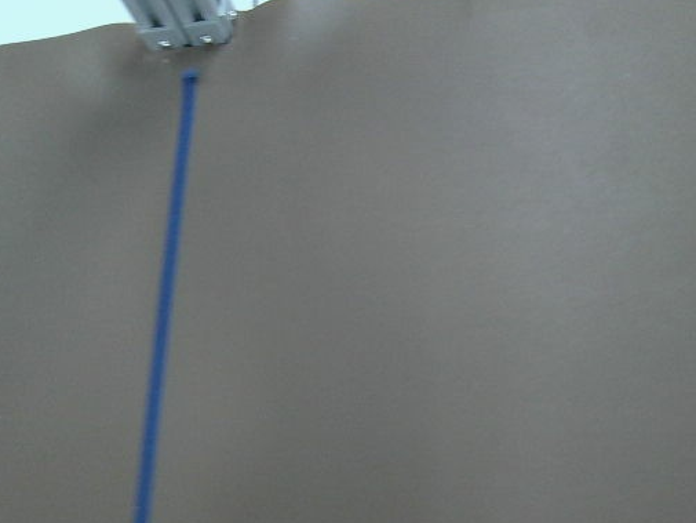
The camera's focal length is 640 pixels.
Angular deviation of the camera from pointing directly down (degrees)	22
